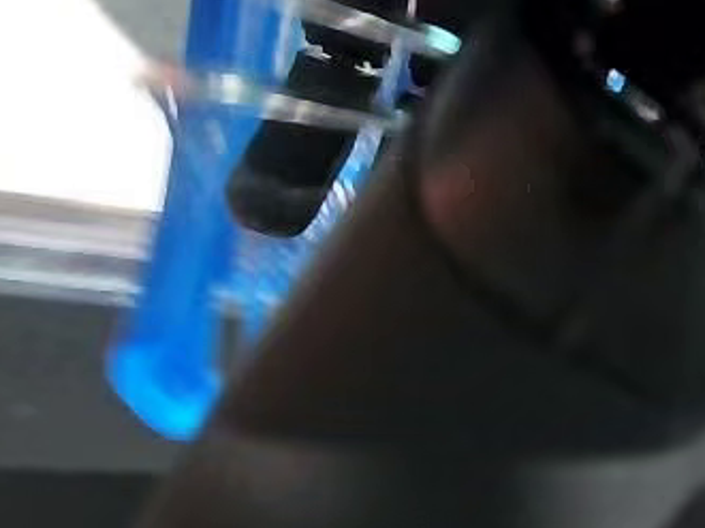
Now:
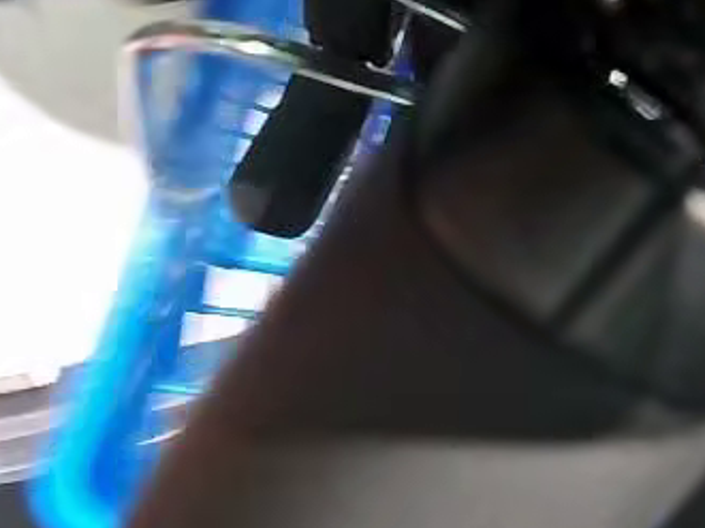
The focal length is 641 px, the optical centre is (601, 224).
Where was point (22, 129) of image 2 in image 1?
out of view
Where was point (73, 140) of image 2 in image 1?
out of view
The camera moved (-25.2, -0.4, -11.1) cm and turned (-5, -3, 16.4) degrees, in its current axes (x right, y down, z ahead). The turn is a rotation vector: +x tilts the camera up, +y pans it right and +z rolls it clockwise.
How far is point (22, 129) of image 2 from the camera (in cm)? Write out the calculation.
Same point in image 1: out of view, so can't triangulate
Estimated depth: about 48.9 cm
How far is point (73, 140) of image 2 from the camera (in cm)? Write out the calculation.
Same point in image 1: out of view, so can't triangulate
Estimated depth: about 50.2 cm
